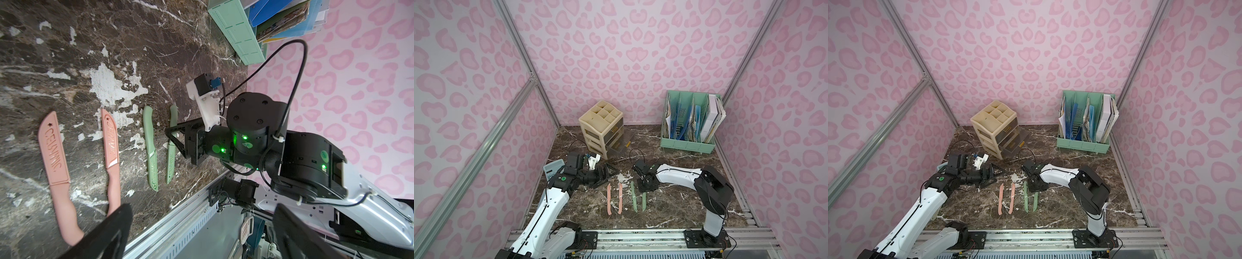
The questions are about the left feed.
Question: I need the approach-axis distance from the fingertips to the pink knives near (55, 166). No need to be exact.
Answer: Around 8cm forward.

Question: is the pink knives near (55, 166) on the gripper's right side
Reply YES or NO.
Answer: NO.

